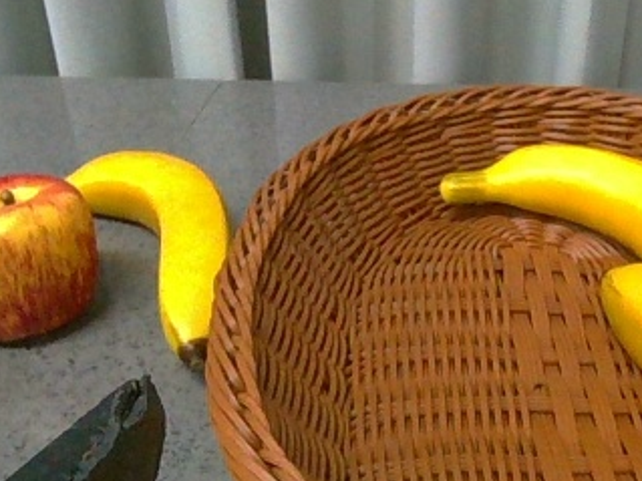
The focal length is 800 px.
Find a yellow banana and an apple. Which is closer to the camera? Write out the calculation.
Yellow banana: at (612, 194), depth ~ 38.9 cm
Apple: at (9, 236), depth ~ 33.1 cm
Depths: 33.1 < 38.9
Closer: apple
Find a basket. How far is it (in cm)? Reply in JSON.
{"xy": [439, 427], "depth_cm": 29.6}
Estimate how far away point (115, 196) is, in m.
0.43
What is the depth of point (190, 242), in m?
0.36
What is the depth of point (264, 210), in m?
0.33
